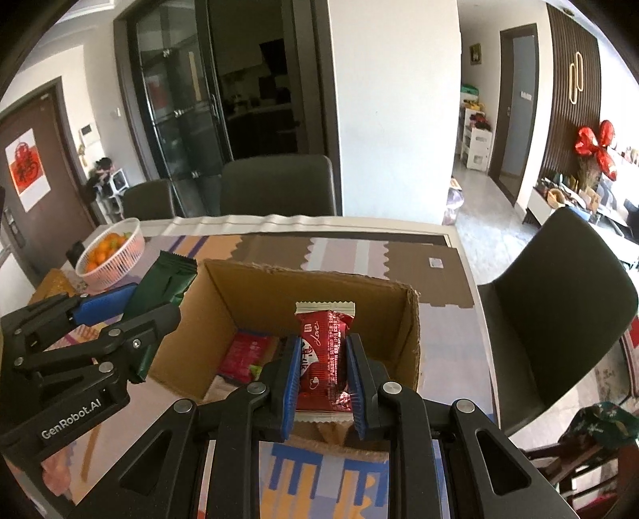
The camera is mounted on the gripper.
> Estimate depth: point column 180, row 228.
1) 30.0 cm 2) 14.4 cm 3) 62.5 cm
3)
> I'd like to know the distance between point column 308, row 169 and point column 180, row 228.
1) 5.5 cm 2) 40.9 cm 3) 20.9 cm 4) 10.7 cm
2)
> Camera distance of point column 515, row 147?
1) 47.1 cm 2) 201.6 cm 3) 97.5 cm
2)
